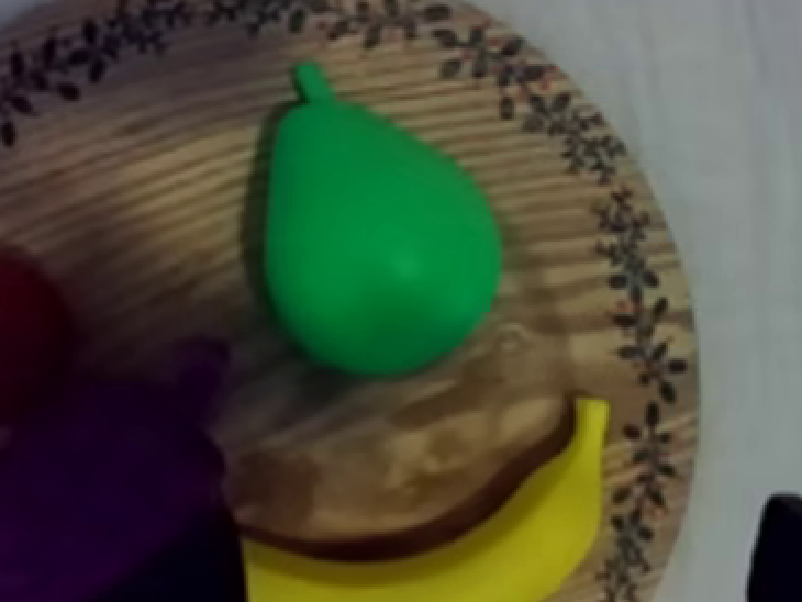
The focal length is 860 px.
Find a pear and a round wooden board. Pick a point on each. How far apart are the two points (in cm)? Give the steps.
Pear: pixel (379, 220), depth ≈ 23.1 cm
Round wooden board: pixel (78, 150), depth ≈ 24.3 cm
Offset in the image plane ≈ 10.6 cm
Depth offset = 24.3 − 23.1 = 1.2 cm
Straight-line distance = √(offset in the image plane² + depth offset²) = √(10.6² + 1.2²) = 10.7 cm
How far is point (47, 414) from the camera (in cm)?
22.3
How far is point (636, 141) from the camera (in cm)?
31.7
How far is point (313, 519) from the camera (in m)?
0.295
